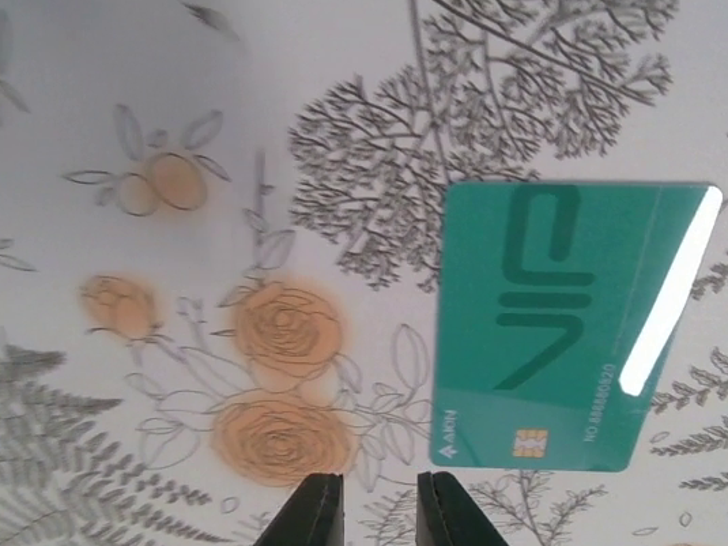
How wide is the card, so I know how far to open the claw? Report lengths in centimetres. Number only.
5.4
